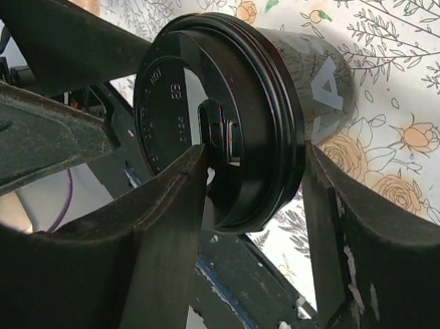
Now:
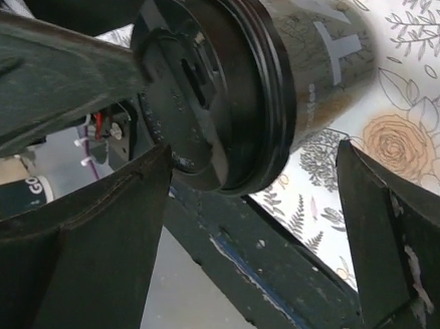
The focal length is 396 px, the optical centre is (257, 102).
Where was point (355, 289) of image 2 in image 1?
[293, 285]
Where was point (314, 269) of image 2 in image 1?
[260, 264]
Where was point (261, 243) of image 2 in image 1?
[215, 238]
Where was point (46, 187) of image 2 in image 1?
hidden
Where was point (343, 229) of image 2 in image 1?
[288, 228]
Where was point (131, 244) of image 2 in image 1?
on the gripper
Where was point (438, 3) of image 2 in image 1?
[379, 39]
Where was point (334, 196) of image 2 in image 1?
hidden
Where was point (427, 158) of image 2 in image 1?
[360, 170]
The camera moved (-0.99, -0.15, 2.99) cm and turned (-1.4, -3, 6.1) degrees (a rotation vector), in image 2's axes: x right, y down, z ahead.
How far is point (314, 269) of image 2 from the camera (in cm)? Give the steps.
Match in image 1: (260, 264)
Lens distortion: small
Without the rotation = (260, 264) rotated by (1.4, 3, -6.1) degrees = (297, 251)
Parallax in y = 251 - 269 = -18 px
Pixels from centre = 251 - 102 = 149 px
Depth = (focal length * move down - pixels from centre * move ahead) / parallax = (396 * (-0.15) - 149 * 2.99) / (-18) = (-59.4 - 445.51) / (-18) = -504.91 / (-18) = 28.1 cm
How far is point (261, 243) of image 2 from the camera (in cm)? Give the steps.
Match in image 1: (215, 238)
Lens distortion: small
Without the rotation = (215, 238) rotated by (1.4, 3, -6.1) degrees = (250, 229)
Parallax in y = 229 - 243 = -14 px
Pixels from centre = 229 - 102 = 127 px
Depth = (focal length * move down - pixels from centre * move ahead) / parallax = (396 * (-0.15) - 127 * 2.99) / (-14) = (-59.4 - 379.73) / (-14) = -439.13 / (-14) = 31.4 cm
